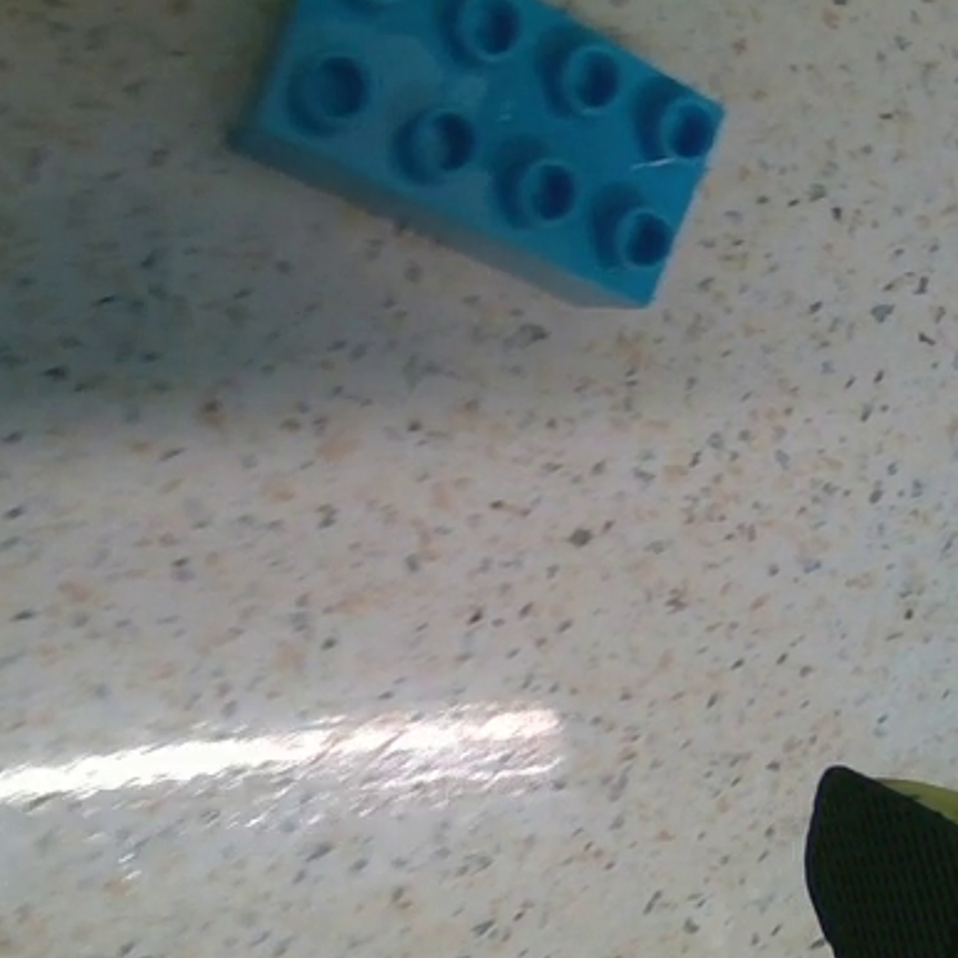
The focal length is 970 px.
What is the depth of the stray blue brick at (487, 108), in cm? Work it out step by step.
Physical size ≈ 6.3 cm
Endpoints: (286, 17), (692, 201)
Apparent size = sqrt((692 - 286)^2 + (201 - 17)^2) = 446 px
Distance = focal length * physical size / apparent size = 970 * 6.3 / 446 = 13.7 cm
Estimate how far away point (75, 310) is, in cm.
13.9
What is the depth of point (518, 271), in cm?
14.9
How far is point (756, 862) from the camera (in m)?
0.192
